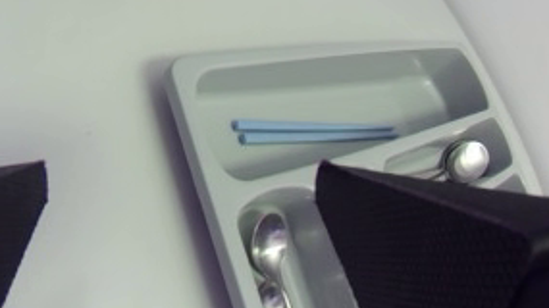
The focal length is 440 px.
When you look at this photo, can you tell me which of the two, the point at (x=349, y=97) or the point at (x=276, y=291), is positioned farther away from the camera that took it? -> the point at (x=349, y=97)
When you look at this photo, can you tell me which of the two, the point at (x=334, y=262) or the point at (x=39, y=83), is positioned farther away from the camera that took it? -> the point at (x=334, y=262)
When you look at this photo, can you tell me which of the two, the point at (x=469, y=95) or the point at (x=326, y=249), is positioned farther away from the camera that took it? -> the point at (x=469, y=95)
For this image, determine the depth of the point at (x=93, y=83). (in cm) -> 24.6 cm
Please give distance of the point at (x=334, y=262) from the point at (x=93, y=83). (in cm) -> 18.2 cm
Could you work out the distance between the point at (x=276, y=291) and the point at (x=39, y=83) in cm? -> 18.8 cm
